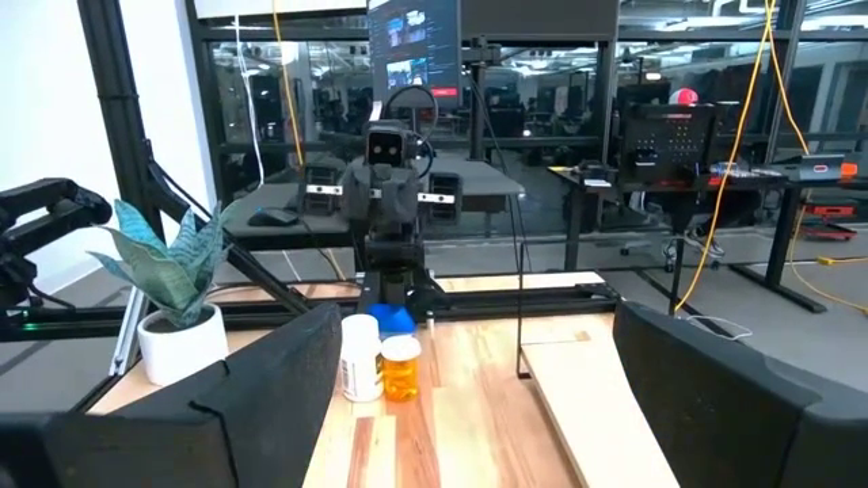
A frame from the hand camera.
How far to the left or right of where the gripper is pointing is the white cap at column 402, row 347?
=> 5.9 centimeters to the left
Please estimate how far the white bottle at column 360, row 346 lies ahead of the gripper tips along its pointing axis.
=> 33.4 centimeters
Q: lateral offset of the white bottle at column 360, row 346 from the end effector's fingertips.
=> 10.6 centimeters to the left
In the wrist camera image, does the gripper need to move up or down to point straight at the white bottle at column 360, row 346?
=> down
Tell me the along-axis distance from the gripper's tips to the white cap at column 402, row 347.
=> 34.2 centimeters
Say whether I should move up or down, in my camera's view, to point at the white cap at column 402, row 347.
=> down
